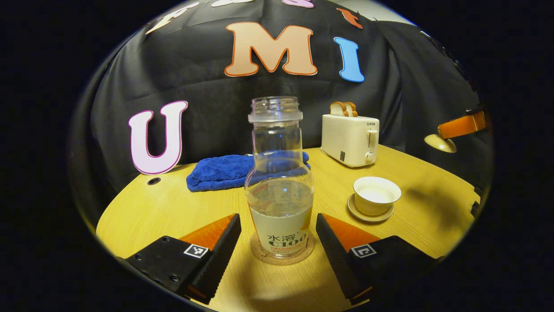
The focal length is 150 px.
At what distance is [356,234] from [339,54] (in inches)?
28.06

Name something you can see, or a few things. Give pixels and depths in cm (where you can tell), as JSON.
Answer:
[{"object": "lid", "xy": [440, 143]}, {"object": "clear uncapped water bottle", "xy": [279, 181]}, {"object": "white toaster", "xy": [350, 134], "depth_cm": 35.7}, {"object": "open white teacup", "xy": [376, 195], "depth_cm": 19.0}, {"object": "cork coaster", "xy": [261, 253], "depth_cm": 13.5}, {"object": "folded blue towel", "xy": [225, 172], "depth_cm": 33.3}]

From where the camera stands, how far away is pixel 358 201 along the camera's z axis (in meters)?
0.180

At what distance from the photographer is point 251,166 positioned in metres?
0.379

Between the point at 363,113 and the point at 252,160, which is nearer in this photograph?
the point at 252,160

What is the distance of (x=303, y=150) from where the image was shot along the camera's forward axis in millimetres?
578

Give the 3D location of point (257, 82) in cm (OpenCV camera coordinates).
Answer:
(-6.9, -29.0, 43.3)

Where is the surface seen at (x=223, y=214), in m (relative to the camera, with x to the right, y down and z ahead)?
(-0.096, 0.118, 0.224)

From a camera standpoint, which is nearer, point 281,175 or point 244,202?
point 281,175

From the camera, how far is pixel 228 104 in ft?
1.459

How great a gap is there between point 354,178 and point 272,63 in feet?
1.615

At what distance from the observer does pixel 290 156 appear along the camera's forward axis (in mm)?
96

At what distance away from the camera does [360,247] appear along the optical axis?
63 mm

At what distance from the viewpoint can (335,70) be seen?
1.532ft

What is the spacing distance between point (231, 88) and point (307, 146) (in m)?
0.391

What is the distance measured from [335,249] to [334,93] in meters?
0.602

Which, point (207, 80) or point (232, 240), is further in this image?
point (207, 80)

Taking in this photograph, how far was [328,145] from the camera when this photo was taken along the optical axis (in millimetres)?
480
